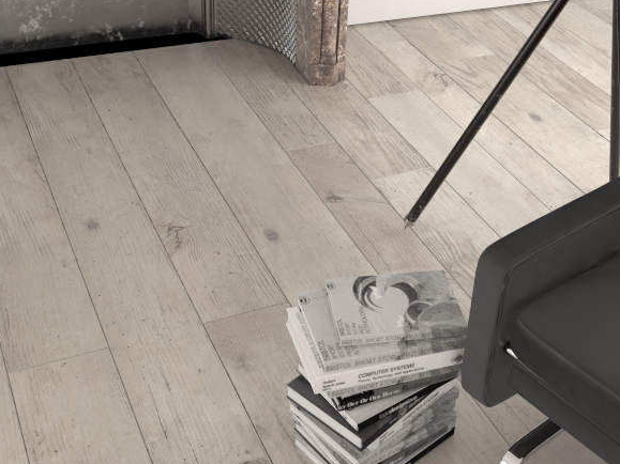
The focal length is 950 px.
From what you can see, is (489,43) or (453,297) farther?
(489,43)

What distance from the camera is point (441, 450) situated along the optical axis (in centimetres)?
199

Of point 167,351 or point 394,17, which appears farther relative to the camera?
point 394,17

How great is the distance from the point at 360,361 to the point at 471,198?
3.80 feet

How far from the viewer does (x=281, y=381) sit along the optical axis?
84.3 inches

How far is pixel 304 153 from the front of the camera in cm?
294

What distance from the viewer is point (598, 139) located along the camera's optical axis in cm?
308

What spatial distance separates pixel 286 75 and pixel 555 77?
100 cm

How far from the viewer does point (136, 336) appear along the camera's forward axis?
2.25 m

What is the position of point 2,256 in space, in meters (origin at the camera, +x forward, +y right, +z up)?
(2.47, -0.77, -0.06)

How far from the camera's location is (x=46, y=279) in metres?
2.41

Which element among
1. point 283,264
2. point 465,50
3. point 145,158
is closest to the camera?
point 283,264

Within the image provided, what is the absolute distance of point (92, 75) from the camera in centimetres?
330

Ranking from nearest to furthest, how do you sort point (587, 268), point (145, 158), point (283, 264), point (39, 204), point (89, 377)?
point (587, 268), point (89, 377), point (283, 264), point (39, 204), point (145, 158)

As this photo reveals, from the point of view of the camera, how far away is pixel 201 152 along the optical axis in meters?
2.92

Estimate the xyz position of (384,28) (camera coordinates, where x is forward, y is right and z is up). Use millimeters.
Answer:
(3748, 299, 818)

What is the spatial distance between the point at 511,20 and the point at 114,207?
79.2 inches

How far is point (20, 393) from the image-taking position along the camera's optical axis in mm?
2094

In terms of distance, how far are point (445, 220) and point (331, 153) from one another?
1.55 ft

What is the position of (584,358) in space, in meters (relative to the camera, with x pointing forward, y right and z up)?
(1.49, 0.44, -0.20)

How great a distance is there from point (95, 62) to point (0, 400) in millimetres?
1614

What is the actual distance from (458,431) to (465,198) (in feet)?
2.99

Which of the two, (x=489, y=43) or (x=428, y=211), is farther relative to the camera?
(x=489, y=43)
